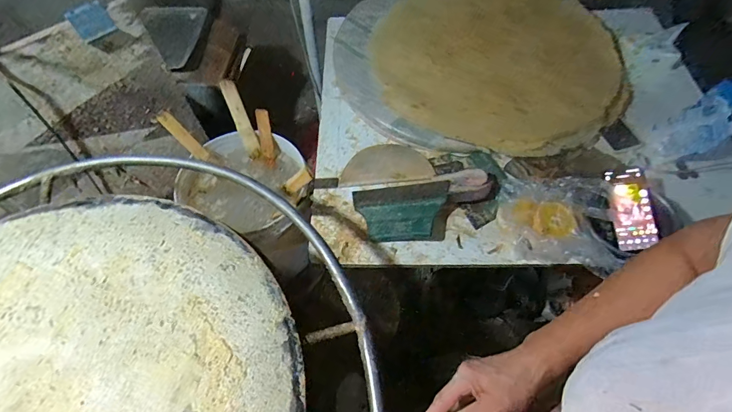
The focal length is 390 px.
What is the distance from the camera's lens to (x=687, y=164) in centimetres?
84.1

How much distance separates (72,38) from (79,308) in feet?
1.771

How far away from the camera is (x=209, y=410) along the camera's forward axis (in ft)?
1.515

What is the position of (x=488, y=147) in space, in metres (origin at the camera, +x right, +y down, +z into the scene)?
(0.268, -0.127, 0.855)

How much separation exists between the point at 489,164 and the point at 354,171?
0.297 meters

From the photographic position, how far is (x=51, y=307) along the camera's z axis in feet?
1.733

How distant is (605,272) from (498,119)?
39.3cm

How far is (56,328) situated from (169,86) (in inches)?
23.00

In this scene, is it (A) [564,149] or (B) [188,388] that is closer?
(B) [188,388]

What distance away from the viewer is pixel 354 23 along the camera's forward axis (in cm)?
109.5

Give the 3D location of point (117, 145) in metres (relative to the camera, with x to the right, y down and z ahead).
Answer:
(-0.565, -0.138, 0.886)

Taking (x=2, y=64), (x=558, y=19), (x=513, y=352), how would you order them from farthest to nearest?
(x=558, y=19) → (x=2, y=64) → (x=513, y=352)

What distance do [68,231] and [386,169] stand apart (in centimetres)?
57.4

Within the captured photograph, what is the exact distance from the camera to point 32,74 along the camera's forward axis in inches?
28.51

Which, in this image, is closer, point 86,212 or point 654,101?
point 86,212

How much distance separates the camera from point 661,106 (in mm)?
1050

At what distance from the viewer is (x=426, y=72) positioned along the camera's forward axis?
0.962m

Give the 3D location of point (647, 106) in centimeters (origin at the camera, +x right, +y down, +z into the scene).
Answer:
(75.7, -26.8, 105.3)

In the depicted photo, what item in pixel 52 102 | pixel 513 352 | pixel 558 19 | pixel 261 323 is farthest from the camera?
pixel 558 19

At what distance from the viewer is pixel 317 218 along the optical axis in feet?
2.666

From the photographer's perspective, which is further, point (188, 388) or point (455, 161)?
point (455, 161)

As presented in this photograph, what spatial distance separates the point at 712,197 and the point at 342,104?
85.1 centimetres

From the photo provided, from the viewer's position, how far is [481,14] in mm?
1131
